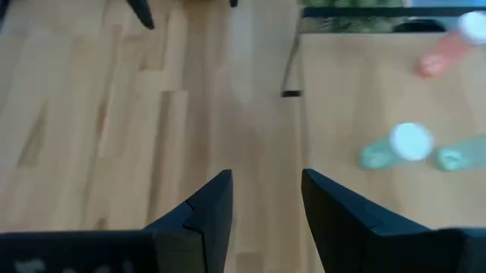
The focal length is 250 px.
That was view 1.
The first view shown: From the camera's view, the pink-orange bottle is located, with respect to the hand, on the right.
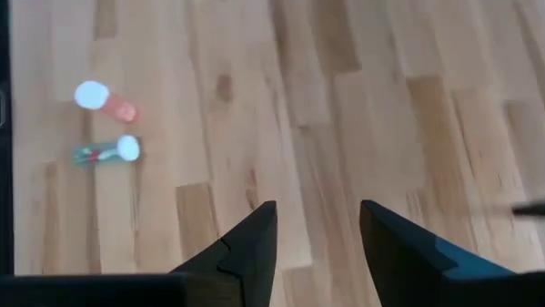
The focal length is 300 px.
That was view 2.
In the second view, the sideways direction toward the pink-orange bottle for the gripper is left.
